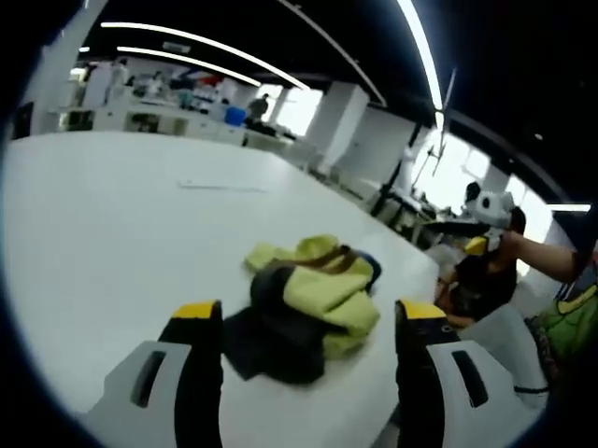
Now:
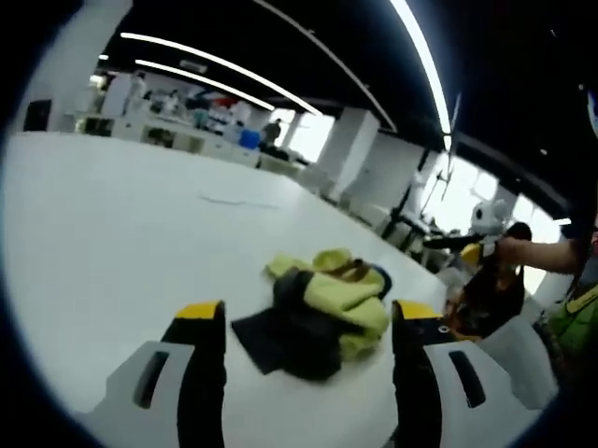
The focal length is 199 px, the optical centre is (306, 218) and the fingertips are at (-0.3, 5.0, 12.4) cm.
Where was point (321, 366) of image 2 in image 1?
[304, 370]
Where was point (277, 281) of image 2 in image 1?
[256, 276]
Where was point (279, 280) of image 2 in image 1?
[258, 275]
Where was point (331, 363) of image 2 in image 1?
[314, 367]
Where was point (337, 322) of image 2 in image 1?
[320, 324]
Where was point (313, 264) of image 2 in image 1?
[297, 251]
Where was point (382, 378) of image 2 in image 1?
[365, 376]
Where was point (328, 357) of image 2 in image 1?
[311, 361]
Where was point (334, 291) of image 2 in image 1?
[317, 288]
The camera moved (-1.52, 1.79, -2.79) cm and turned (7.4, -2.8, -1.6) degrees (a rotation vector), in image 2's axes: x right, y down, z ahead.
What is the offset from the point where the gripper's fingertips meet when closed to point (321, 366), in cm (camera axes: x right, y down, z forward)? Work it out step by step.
Same point in image 1: (304, 370)
Lens distortion: too large to triangulate
Depth ≈ 16.3 cm
Right of the camera ≈ 1.5 cm
Down from the camera ≈ 15.2 cm
From the fingertips = (right, down, depth) - fingertips = (1.5, 15.2, 16.3) - (-0.3, 5.0, 12.4) = (1.8, 10.2, 3.9) cm
Between the fingers? no
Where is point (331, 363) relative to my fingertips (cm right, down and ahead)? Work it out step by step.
Same point in image 1: (314, 367)
Lens distortion: too large to triangulate
Depth ≈ 16.1 cm
Right of the camera ≈ 2.5 cm
Down from the camera ≈ 14.7 cm
From the fingertips = (right, down, depth) - fingertips = (2.5, 14.7, 16.1) - (-0.3, 5.0, 12.4) = (2.8, 9.7, 3.7) cm
Between the fingers? no
